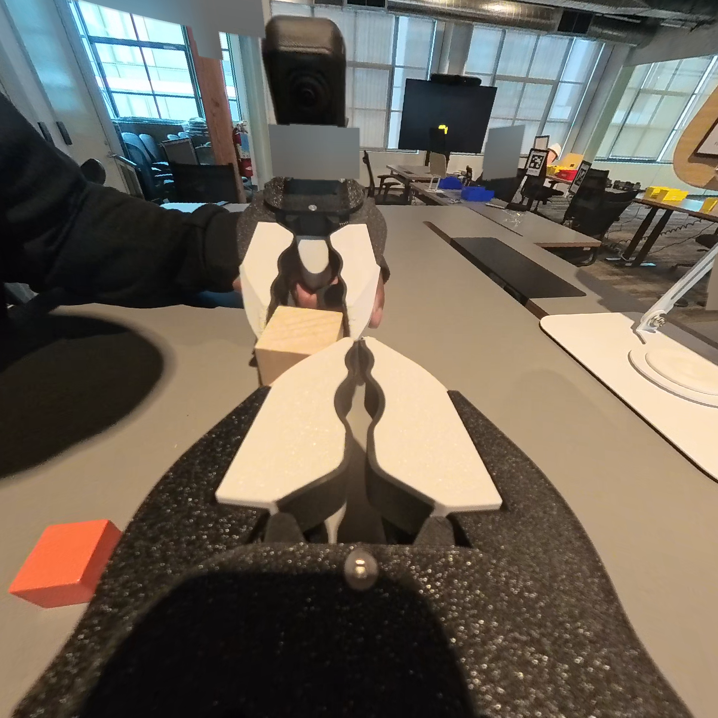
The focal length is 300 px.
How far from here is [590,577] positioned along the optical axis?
0.051m

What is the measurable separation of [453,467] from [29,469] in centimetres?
25.7

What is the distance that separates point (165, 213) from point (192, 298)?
0.092 meters

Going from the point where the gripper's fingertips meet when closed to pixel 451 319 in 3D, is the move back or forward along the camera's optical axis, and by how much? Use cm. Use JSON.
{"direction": "forward", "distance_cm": 20.9}

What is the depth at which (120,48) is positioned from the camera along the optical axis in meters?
4.136

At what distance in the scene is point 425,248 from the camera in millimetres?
535

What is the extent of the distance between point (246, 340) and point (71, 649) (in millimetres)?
274

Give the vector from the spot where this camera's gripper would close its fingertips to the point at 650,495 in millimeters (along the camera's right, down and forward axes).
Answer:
(186, 97, 48)

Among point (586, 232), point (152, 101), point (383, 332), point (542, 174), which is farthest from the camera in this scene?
point (152, 101)

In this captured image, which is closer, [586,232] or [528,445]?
[528,445]

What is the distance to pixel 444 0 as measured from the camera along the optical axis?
4340mm

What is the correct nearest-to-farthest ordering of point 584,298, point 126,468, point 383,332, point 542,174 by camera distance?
point 126,468 < point 383,332 < point 584,298 < point 542,174

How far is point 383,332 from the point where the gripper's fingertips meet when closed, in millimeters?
182

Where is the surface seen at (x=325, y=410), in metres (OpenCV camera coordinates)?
(-0.010, 0.015, 0.085)

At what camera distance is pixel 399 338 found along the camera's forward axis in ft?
1.030

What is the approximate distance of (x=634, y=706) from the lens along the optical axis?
0.037m

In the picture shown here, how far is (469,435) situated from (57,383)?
1.042 ft

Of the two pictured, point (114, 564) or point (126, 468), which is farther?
point (126, 468)

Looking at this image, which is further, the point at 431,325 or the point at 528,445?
the point at 431,325

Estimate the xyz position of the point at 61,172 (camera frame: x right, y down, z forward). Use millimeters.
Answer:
(-270, -170, 274)

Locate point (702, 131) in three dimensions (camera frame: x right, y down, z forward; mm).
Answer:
(342, -227, 301)

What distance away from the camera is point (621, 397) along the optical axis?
0.257 m

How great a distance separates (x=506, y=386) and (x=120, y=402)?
1.030ft

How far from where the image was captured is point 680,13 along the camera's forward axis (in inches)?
163.87

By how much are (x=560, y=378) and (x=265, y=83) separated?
6.730 meters

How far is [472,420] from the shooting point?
0.083 m

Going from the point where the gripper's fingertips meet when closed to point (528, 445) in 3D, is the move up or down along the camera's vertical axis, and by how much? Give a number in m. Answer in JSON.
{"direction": "down", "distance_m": 0.073}
